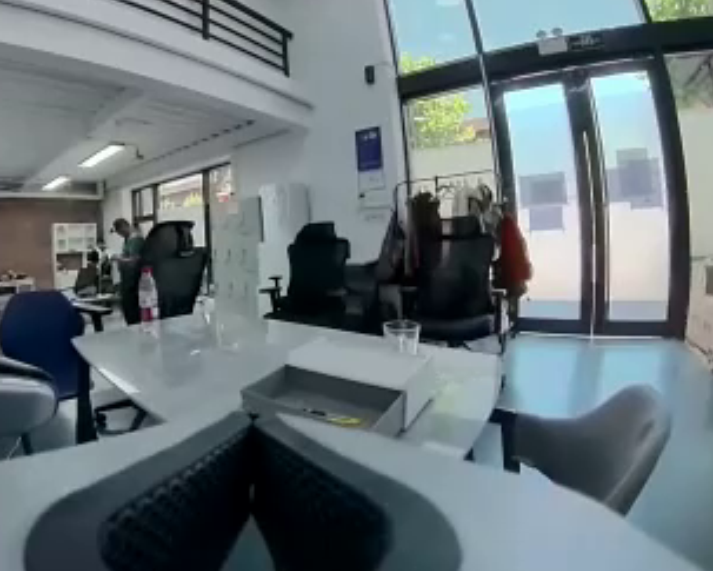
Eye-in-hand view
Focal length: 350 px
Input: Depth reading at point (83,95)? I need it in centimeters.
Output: 251 cm.
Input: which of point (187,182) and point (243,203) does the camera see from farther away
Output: Point (187,182).
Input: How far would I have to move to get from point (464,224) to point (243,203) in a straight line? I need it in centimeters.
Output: 258 cm.
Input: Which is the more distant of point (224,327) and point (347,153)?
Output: Point (347,153).
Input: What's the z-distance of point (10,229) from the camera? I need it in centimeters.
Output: 390 cm.
